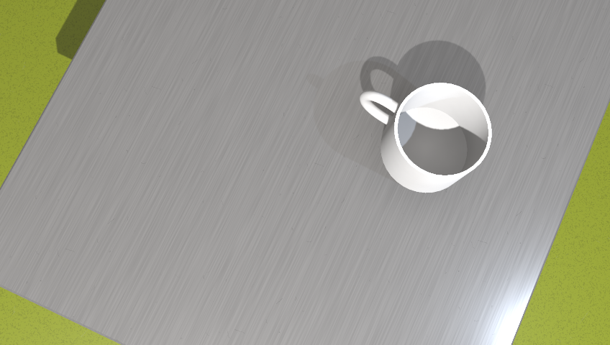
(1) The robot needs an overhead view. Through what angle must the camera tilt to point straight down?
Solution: 12°
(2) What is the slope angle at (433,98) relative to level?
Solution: 90°
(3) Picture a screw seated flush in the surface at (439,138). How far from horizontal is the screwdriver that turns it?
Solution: 90°
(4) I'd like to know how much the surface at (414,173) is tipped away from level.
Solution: 90°
